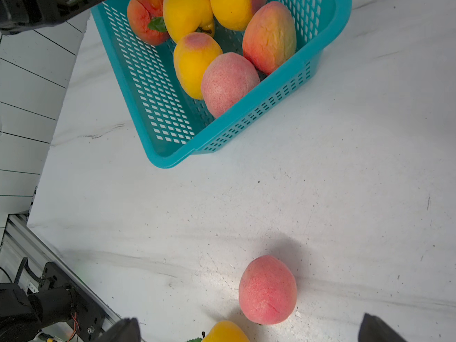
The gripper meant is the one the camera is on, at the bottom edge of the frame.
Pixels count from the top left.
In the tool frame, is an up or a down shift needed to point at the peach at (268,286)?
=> down
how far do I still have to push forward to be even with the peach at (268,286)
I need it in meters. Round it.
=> 0.13 m
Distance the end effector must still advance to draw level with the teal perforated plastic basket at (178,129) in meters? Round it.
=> 0.29 m
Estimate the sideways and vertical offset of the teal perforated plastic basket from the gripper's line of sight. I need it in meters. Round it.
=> 0.11 m to the left, 0.02 m up
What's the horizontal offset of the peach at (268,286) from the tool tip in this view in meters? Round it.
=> 0.02 m to the right
